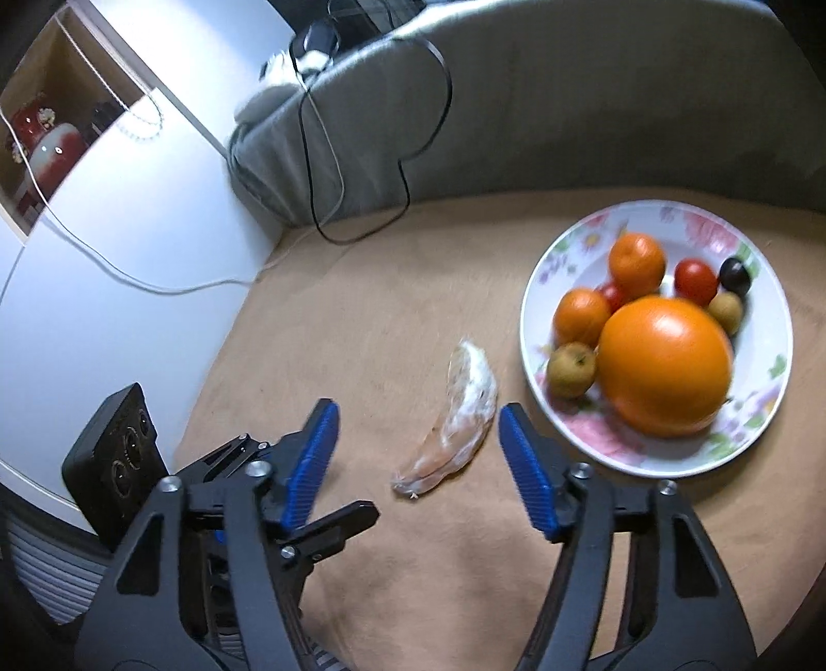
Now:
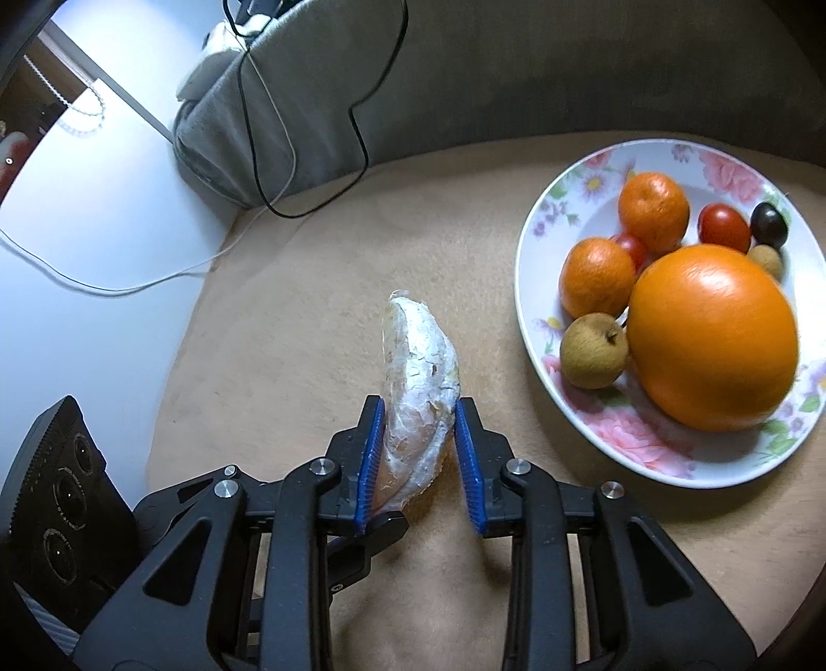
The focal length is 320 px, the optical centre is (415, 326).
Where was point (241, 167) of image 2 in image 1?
[292, 190]
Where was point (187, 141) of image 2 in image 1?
[243, 160]
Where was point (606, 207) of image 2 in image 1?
[599, 260]
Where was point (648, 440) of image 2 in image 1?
[608, 437]
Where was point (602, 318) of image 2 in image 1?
[576, 347]
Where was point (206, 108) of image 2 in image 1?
[264, 134]
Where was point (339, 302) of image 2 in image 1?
[381, 322]
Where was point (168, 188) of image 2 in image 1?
[220, 201]
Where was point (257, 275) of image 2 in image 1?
[304, 291]
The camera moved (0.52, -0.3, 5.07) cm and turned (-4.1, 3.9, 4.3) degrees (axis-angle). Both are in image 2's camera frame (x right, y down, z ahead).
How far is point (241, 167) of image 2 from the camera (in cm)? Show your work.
Match in image 1: (292, 190)
Lens distortion: too large to triangulate
Estimated depth ≈ 34.0 cm
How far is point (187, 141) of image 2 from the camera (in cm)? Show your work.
Match in image 1: (243, 160)
Lens distortion: too large to triangulate
Estimated depth ≈ 29.0 cm
